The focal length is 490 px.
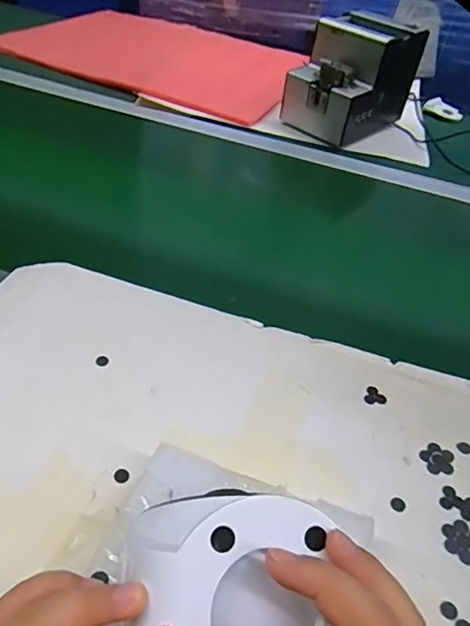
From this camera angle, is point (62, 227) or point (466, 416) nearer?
point (466, 416)

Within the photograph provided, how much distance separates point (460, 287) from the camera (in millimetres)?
1189

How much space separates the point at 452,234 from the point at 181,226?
655 mm

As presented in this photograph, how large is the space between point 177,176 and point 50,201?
304 millimetres

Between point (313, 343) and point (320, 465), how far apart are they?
123mm

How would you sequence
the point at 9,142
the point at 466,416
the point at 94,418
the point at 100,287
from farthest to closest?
the point at 9,142 → the point at 100,287 → the point at 466,416 → the point at 94,418

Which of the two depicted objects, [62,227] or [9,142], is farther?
[62,227]

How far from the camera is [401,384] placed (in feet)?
1.41

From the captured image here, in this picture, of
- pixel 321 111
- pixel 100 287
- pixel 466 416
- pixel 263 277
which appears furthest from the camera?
pixel 263 277

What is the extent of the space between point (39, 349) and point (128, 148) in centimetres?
76.6

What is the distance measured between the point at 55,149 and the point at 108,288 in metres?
0.62

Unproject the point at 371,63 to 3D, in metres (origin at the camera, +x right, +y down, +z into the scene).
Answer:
(0.205, -0.376, 0.760)

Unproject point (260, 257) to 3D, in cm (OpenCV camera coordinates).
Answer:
(6.6, -14.4, 129.1)

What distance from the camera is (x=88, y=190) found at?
3.494 feet

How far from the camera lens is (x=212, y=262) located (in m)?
1.28

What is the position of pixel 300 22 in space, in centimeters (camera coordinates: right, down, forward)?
(13.9, -62.0, 107.8)

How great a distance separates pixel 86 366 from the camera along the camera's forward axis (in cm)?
40.8

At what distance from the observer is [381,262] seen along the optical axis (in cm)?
126.1

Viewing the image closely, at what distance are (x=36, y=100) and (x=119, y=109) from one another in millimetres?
174

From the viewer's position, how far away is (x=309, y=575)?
0.18 metres

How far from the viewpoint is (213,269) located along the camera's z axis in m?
1.28

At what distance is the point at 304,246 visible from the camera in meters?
1.28

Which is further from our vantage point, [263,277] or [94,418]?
[263,277]
